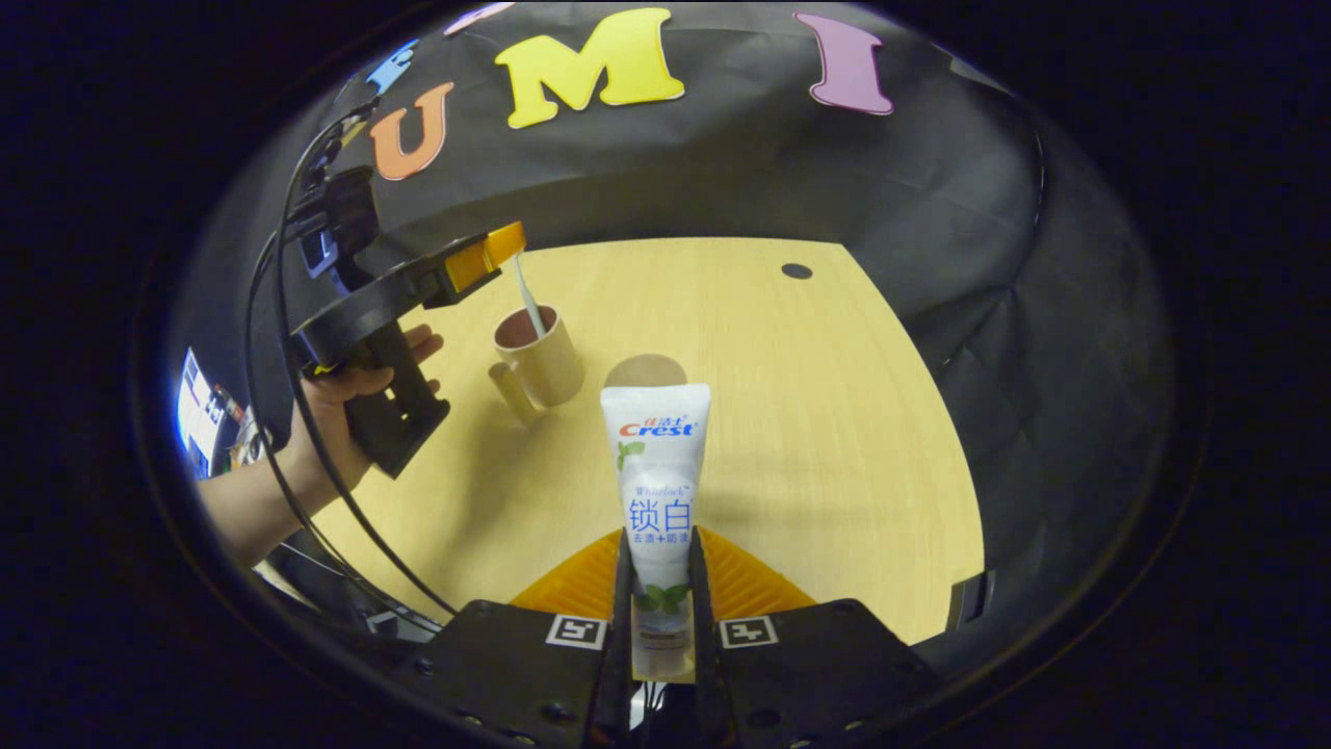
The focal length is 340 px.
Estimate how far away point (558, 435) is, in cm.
32.9
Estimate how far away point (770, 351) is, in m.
0.391
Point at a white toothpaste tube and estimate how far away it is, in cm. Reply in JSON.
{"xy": [653, 414], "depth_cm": 13.8}
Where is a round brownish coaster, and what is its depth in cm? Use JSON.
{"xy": [649, 370], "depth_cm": 38.0}
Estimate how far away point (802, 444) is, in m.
0.304
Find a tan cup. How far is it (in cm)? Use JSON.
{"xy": [538, 372], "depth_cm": 31.3}
